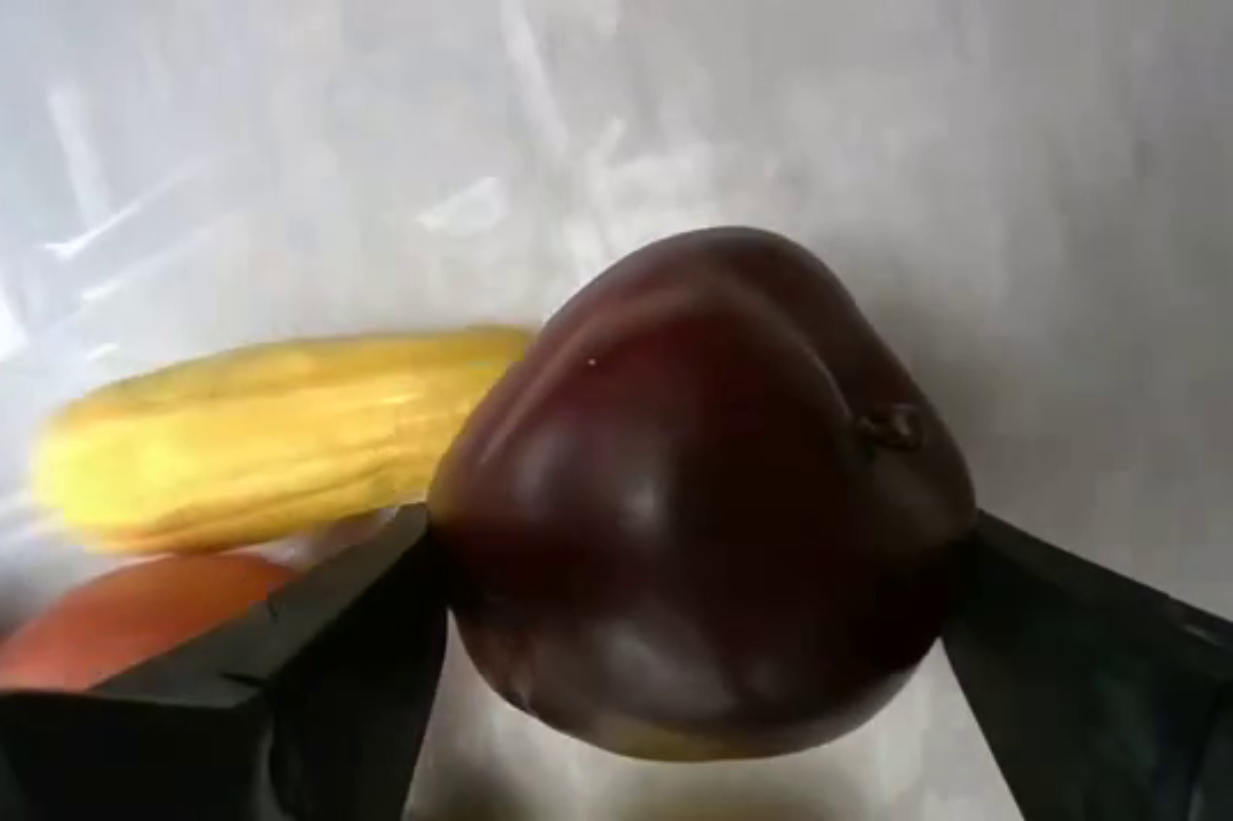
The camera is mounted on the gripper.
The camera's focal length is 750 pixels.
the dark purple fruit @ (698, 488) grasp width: 0.064 meters
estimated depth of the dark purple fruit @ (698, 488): 0.074 meters
